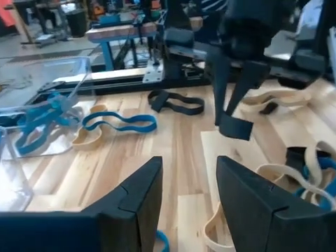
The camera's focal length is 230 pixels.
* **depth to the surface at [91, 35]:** 147.1cm
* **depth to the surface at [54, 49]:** 468.0cm
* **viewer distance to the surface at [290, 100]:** 45.5cm
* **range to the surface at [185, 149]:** 38.0cm
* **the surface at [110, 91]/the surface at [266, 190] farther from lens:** the surface at [110, 91]
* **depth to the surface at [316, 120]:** 40.6cm
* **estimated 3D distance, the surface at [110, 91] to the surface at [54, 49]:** 486.4cm
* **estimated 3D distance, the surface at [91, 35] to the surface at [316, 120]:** 143.0cm
